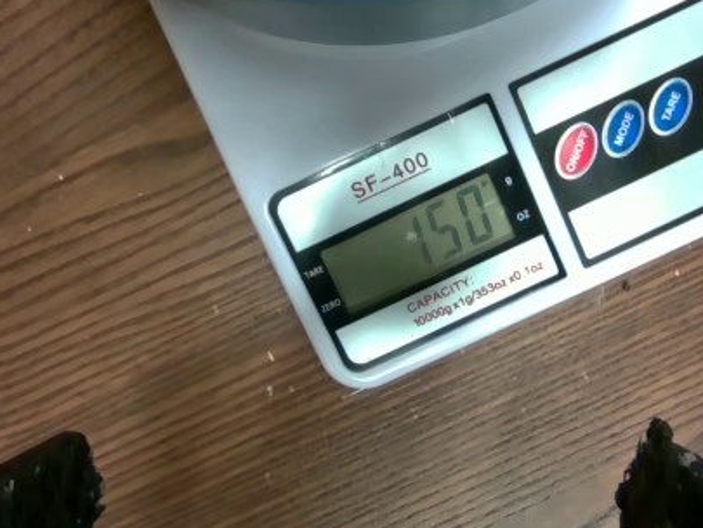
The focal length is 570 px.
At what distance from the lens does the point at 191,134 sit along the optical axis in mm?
179

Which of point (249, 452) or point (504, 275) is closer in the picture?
point (504, 275)

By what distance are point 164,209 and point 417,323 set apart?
0.286ft

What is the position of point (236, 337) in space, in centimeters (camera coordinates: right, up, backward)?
(-3.6, -2.3, -17.9)

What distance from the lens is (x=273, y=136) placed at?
157 mm

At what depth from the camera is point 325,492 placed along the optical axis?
6.98 inches

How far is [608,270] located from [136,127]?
150 millimetres

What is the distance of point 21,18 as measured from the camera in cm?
18.3

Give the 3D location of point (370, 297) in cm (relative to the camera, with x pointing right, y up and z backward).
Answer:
(0.6, -1.0, -16.0)

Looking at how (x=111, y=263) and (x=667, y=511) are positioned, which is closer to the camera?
(x=667, y=511)

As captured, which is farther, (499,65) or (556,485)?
(556,485)

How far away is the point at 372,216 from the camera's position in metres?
0.157

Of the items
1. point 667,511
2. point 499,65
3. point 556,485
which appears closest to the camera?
point 667,511

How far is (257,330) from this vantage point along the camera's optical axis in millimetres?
178

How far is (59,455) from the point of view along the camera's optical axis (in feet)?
0.287

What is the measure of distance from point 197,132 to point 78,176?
0.040 meters

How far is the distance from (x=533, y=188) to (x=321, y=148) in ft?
0.197

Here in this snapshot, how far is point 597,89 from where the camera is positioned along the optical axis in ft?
0.500

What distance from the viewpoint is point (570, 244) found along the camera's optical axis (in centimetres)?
15.7

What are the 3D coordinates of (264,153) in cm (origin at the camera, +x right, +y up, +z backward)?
(-2.4, 3.0, -15.7)

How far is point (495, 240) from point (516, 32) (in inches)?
2.24

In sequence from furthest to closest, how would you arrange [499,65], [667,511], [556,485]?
[556,485]
[499,65]
[667,511]

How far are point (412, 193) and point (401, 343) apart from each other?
0.139 ft
